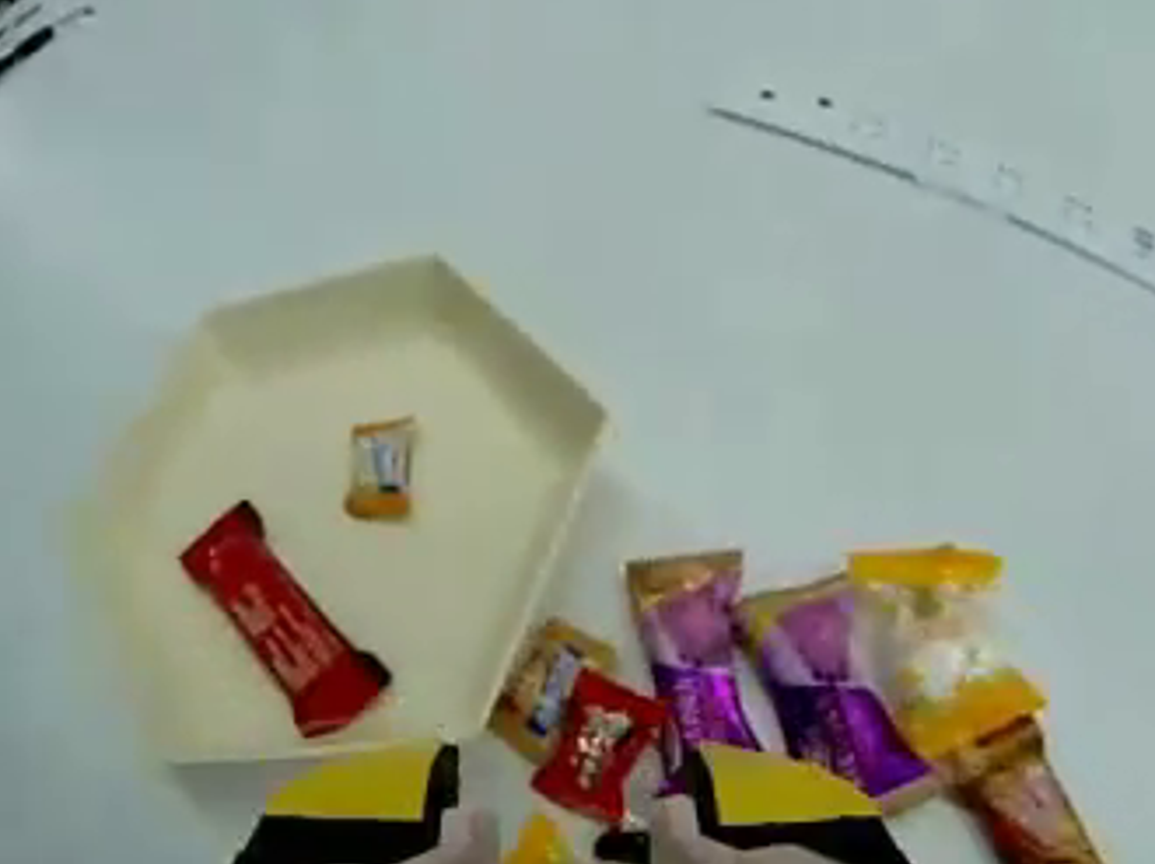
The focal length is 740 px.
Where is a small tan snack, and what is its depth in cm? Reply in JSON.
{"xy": [372, 463], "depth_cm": 26.7}
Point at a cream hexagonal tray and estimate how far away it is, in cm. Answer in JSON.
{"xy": [243, 393], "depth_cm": 31.1}
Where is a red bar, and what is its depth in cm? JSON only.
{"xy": [260, 620], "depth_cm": 23.6}
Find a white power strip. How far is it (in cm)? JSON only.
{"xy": [932, 180], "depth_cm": 33.5}
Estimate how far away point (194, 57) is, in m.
0.56
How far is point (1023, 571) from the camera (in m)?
0.22
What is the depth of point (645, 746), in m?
0.20
